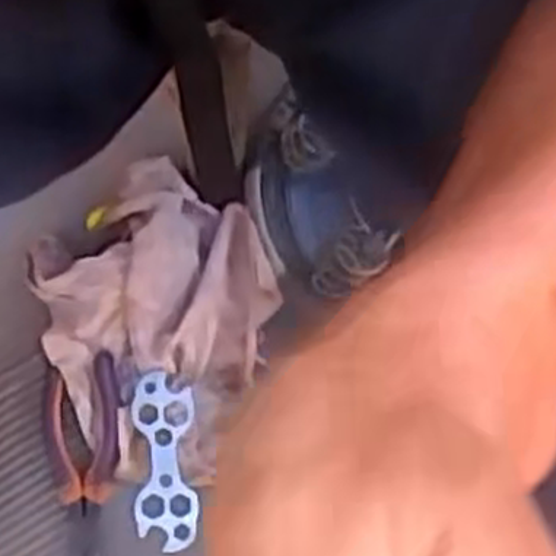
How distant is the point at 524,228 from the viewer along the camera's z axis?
230 mm

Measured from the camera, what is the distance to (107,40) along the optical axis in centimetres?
47.3

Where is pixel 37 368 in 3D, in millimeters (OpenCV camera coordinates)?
(-174, 65, 791)

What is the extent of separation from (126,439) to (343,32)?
0.408m

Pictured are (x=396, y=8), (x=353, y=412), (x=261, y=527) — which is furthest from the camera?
(x=396, y=8)

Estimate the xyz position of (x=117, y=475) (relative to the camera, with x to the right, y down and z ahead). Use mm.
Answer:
(-116, 141, 790)

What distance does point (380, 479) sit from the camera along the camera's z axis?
16.3 centimetres

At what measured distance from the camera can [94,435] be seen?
0.801 m

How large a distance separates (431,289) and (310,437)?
0.054 metres

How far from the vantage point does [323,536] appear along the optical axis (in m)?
0.153

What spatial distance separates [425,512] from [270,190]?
2.173ft

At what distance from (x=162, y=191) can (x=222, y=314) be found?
0.099 m

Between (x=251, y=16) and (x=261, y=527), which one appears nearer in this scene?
(x=261, y=527)

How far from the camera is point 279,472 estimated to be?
16.3 cm

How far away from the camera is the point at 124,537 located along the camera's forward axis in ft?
2.596

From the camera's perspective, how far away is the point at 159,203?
0.780 metres

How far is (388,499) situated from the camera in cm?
16.0

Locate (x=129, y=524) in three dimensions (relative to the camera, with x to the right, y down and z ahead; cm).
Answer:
(-10.8, 17.8, 79.5)

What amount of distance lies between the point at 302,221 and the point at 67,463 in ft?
0.800

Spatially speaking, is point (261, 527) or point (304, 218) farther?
point (304, 218)

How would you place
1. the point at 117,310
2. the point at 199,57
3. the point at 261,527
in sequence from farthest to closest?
the point at 117,310, the point at 199,57, the point at 261,527

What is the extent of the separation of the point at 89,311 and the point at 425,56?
41.0cm

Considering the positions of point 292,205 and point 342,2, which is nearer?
point 342,2
